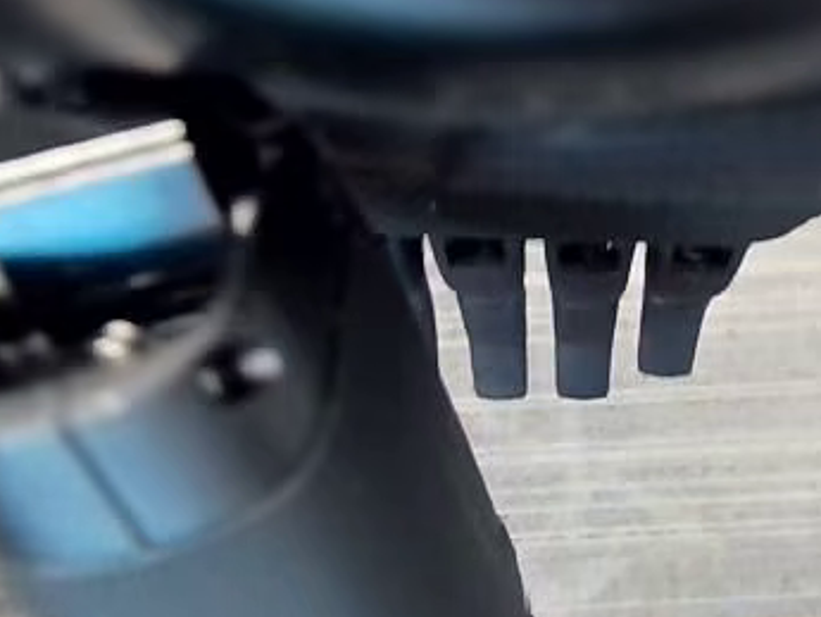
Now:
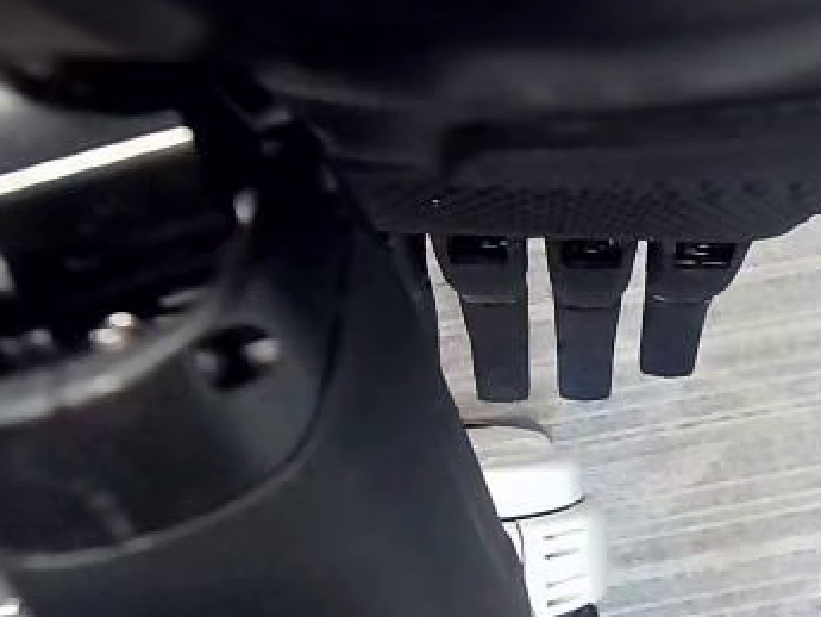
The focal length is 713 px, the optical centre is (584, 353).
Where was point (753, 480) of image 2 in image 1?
[660, 602]
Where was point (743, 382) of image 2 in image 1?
[660, 499]
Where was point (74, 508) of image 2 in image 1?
on the gripper
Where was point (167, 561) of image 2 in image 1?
on the gripper
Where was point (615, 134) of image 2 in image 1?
on the gripper
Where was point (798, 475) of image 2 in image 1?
[707, 604]
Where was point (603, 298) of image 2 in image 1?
on the gripper
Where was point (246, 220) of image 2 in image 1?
on the gripper
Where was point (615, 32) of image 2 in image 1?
on the gripper
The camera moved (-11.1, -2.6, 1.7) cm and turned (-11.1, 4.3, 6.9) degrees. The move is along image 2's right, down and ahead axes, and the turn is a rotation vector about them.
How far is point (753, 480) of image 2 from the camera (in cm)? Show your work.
Match in image 1: (660, 602)
Lens distortion: small
Corrected for the turn = (660, 602) rotated by (11.1, -4.3, -6.9) degrees = (624, 447)
Shift in x = 624 − 753 = -129 px
Pixels from centre = 624 − 584 = 40 px
Depth = (focal length × move right − pixels from centre × move ahead) / shift = (713 × (-11.1) − 40 × 1.7) / (-129) = (-7914.3 − 68) / (-129) = -7982.3 / (-129) = 61.9 cm
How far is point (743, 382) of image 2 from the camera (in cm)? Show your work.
Match in image 1: (660, 499)
Lens distortion: small
Corrected for the turn = (660, 499) rotated by (11.1, -4.3, -6.9) degrees = (614, 352)
Shift in x = 614 − 743 = -129 px
Pixels from centre = 614 − 584 = 30 px
Depth = (focal length × move right − pixels from centre × move ahead) / shift = (713 × (-11.1) − 30 × 1.7) / (-129) = (-7914.3 − 51) / (-129) = -7965.3 / (-129) = 61.7 cm
